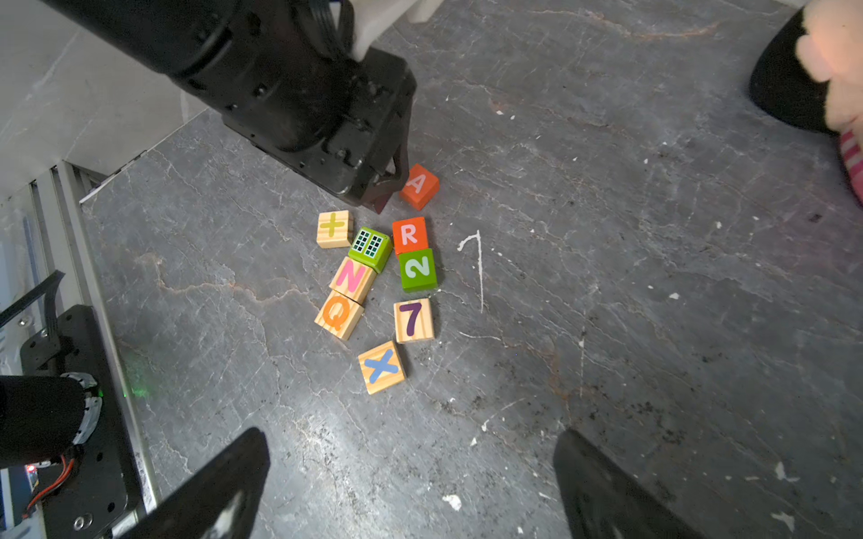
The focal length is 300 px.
gripper aperture needed for the green grid block? Approx. 33 millimeters
